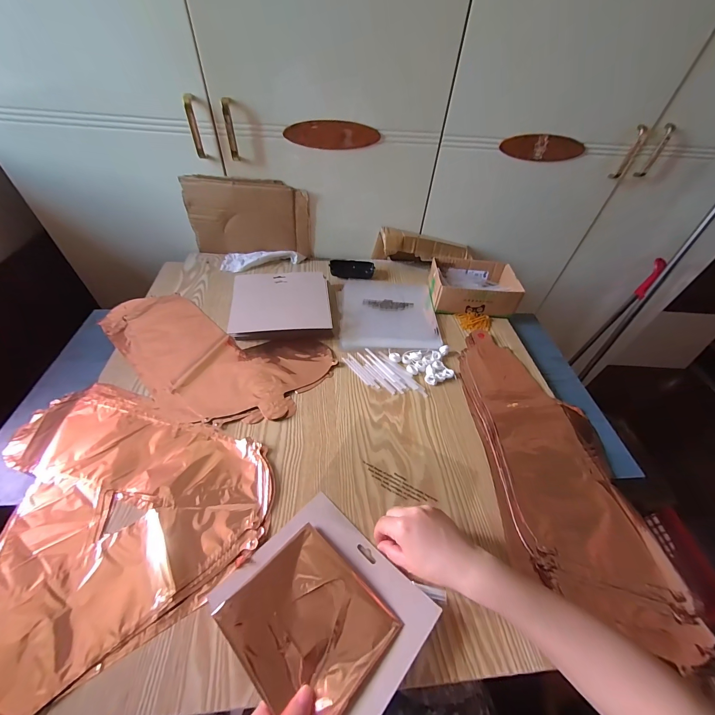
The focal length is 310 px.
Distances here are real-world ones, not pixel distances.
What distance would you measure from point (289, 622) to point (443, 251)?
79.3cm

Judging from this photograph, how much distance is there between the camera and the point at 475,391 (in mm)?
565

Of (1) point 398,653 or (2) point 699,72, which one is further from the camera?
(2) point 699,72

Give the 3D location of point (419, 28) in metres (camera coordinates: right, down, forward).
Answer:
(0.112, -0.596, 0.562)

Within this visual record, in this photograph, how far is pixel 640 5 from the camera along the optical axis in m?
0.555

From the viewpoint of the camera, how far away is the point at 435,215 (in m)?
0.798

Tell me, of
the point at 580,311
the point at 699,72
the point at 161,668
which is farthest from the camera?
the point at 580,311

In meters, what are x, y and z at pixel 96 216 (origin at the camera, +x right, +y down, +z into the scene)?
(-0.705, -0.380, 0.837)

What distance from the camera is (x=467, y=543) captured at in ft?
1.072

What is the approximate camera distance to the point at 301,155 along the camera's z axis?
2.192 feet

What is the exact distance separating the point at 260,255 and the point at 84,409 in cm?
49.4

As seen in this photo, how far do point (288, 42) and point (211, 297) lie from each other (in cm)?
50.4

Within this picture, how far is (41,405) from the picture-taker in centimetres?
51.8

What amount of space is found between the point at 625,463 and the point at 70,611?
0.783 m

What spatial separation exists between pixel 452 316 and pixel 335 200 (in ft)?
1.293

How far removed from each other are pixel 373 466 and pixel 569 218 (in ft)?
2.786

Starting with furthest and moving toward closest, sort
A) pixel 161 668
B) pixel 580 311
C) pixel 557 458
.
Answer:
pixel 580 311, pixel 557 458, pixel 161 668

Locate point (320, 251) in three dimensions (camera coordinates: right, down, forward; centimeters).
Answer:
(-10.0, -28.5, 83.3)

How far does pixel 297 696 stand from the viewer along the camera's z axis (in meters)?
0.280

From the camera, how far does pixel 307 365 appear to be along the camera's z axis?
57.7cm

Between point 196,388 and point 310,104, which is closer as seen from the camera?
point 196,388

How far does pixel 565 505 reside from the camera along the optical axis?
17.20 inches

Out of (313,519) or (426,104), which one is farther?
(426,104)
